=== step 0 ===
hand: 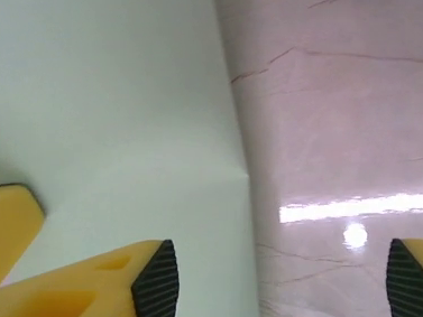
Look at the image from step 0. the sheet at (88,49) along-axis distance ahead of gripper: 6 centimetres.
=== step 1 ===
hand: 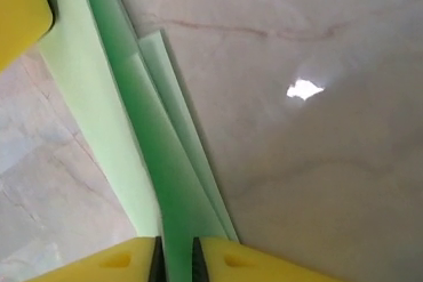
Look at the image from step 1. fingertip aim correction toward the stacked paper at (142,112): 1 centimetre left, 3 centimetres up.
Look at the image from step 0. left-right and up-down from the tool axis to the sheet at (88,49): 6 centimetres left, 3 centimetres up.
